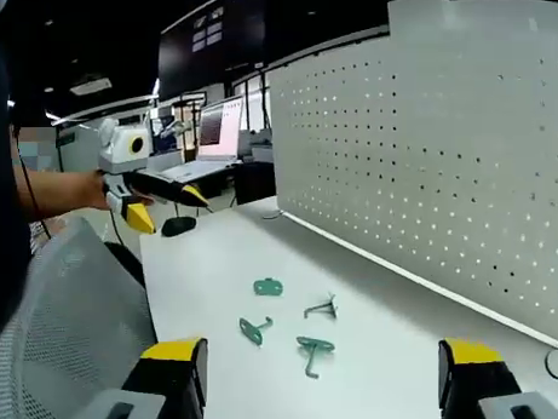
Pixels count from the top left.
**is pixel (473, 162) closer than 10 cm to the camera**
no

**If I'm looking through this camera, how far away is pixel (182, 132), in cm?**
432.3 cm

**Pixel (356, 267) and pixel (431, 98): which is further from the camera?**
pixel (356, 267)

**Give the depth of pixel (178, 334) relative to the camera. Answer in cm.**
30.0 cm

**What's the camera depth reading for pixel (116, 290), in cm?**
32.1 cm

